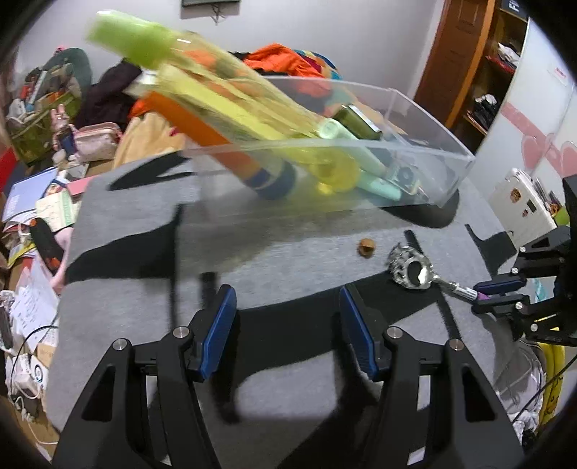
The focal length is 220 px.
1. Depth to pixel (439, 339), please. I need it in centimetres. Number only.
12.8
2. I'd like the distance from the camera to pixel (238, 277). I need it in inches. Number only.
5.8
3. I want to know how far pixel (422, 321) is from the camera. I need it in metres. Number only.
0.137
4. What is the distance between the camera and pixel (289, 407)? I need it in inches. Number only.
3.9
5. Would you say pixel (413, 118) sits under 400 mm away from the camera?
yes
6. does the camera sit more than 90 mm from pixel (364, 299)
yes
